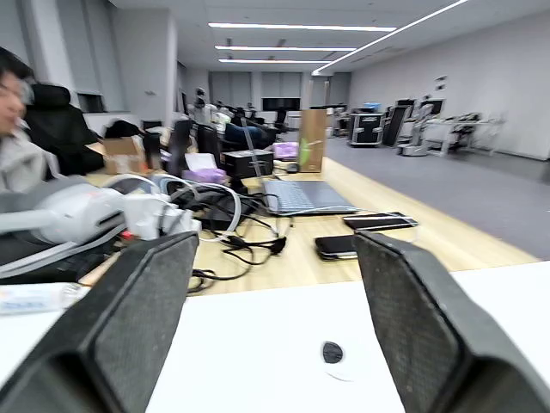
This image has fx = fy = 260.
### What's the as-the-crow-flies distance from the spot at (338,177) to the spot at (83,187)?
A) 886 millimeters
B) 1363 millimeters
A

### Work out how far the spot at (43,212) is from the camera's viewpoint.
A) 408 millimeters
B) 689 millimeters
A

### Now find how far the spot at (218,237) is from the spot at (43,212).
A) 281 millimeters
B) 128 millimeters
A

